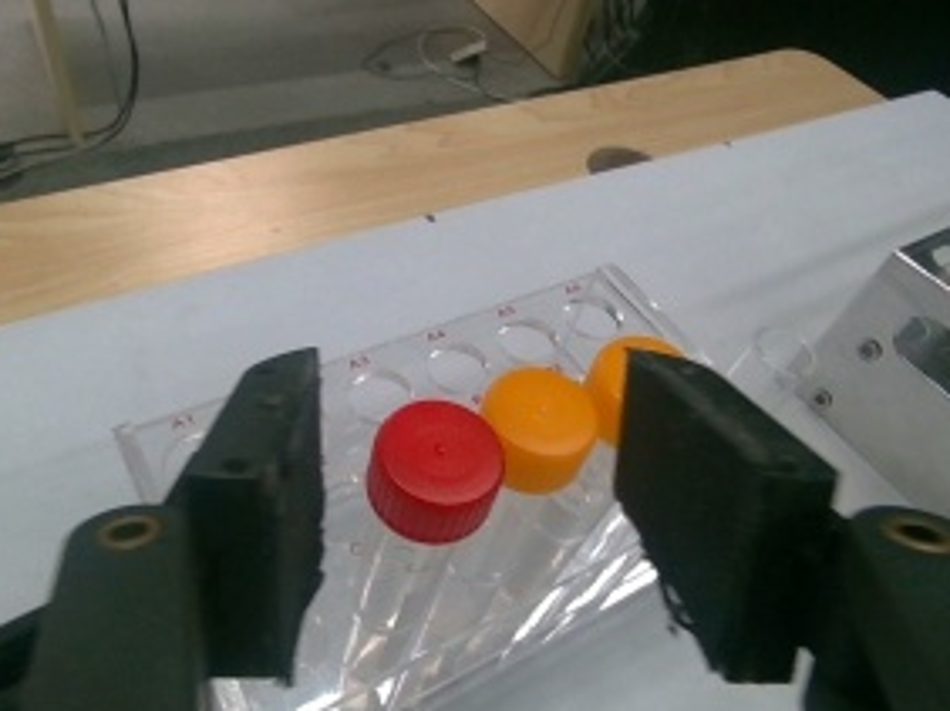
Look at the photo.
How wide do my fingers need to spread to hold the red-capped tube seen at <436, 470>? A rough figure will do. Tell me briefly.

Around 2 cm, I'd say.

